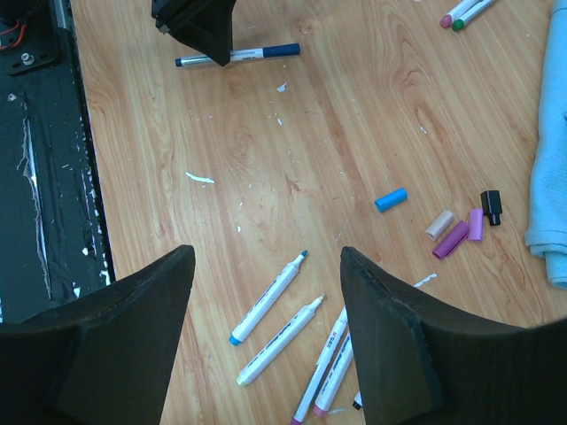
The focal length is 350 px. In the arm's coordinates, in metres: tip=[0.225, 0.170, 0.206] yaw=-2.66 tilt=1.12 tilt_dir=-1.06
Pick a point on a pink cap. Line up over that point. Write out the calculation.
Pink cap: pixel (475, 216)
Going straight down, the gripper lands at: (285, 279)
Error right in the image ≈ 0.181 m
Error up in the image ≈ 0.059 m
Image right, in the arm's axes = (cos(yaw), sin(yaw)) = (cos(-2.66), sin(-2.66)) = (-0.886, -0.463)
Image up, in the arm's axes = (-sin(yaw), cos(yaw)) = (0.463, -0.886)
Move = error right × image right + error up × image up = 0.181 × (-0.886, -0.463) + 0.059 × (0.463, -0.886) = (-0.133, -0.136) m
New position = tip + move = (0.225, 0.170) + (-0.133, -0.136) = (0.092, 0.034) m
Distance to move = √((-0.133)² + (-0.136)²) = 0.190 m
Lined up already (within 0.02 m)? 0.190 ≥ 0.02, so no
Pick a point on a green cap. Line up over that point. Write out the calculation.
Green cap: pixel (459, 24)
Going straight down, the gripper lands at: (285, 279)
Error right in the image ≈ 0.192 m
Error up in the image ≈ 0.277 m
Image right, in the arm's axes = (cos(yaw), sin(yaw)) = (cos(-2.66), sin(-2.66)) = (-0.886, -0.463)
Image up, in the arm's axes = (-sin(yaw), cos(yaw)) = (0.463, -0.886)
Move = error right × image right + error up × image up = 0.192 × (-0.886, -0.463) + 0.277 × (0.463, -0.886) = (-0.042, -0.334) m
New position = tip + move = (0.225, 0.170) + (-0.042, -0.334) = (0.183, -0.164) m
Distance to move = √((-0.042)² + (-0.334)²) = 0.337 m
Lined up already (within 0.02 m)? 0.337 ≥ 0.02, so no
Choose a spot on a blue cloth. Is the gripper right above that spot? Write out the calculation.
Blue cloth: pixel (546, 236)
Going straight down, the gripper lands at: (285, 279)
Error right in the image ≈ 0.228 m
Error up in the image ≈ 0.034 m
Image right, in the arm's axes = (cos(yaw), sin(yaw)) = (cos(-2.66), sin(-2.66)) = (-0.886, -0.463)
Image up, in the arm's axes = (-sin(yaw), cos(yaw)) = (0.463, -0.886)
Move = error right × image right + error up × image up = 0.228 × (-0.886, -0.463) + 0.034 × (0.463, -0.886) = (-0.186, -0.136) m
New position = tip + move = (0.225, 0.170) + (-0.186, -0.136) = (0.039, 0.034) m
Distance to move = √((-0.186)² + (-0.136)²) = 0.230 m
Lined up (within 0.02 m)? 0.230 ≥ 0.02, so no
